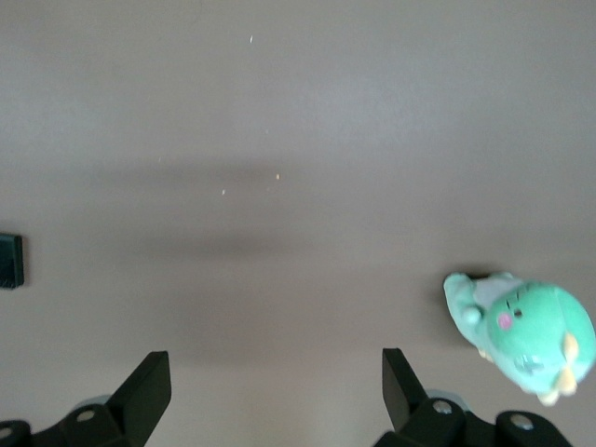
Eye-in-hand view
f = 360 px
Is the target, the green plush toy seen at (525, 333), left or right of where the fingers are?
right
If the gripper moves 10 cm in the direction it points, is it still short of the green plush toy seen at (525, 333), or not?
yes
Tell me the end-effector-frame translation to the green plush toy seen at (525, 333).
25.2 cm to the right / 8.0 cm down / 20.5 cm forward
